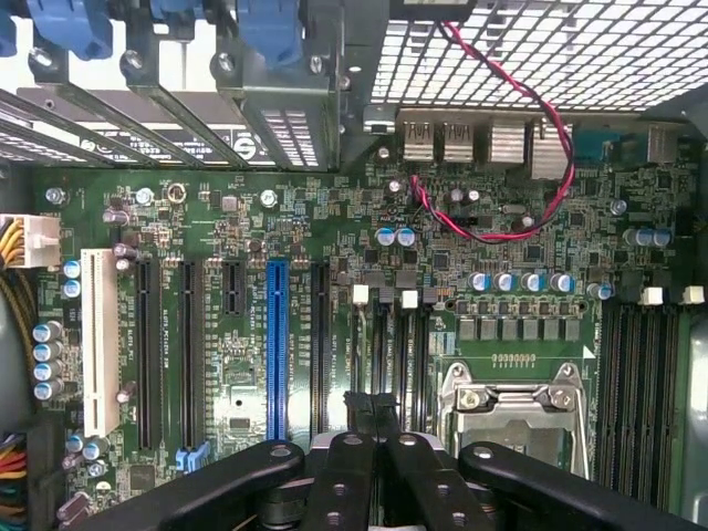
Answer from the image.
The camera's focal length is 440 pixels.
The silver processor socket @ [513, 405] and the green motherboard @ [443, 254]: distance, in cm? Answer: About 8.0 cm, straight-line.
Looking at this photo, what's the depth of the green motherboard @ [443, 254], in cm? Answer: Roughly 21.1 cm.
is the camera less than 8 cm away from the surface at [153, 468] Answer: no
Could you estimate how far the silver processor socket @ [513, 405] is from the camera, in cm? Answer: Depth: 20.9 cm.
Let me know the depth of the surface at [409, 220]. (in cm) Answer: Estimated at 21.0 cm.
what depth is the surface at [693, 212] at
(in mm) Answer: Looks like 215 mm.
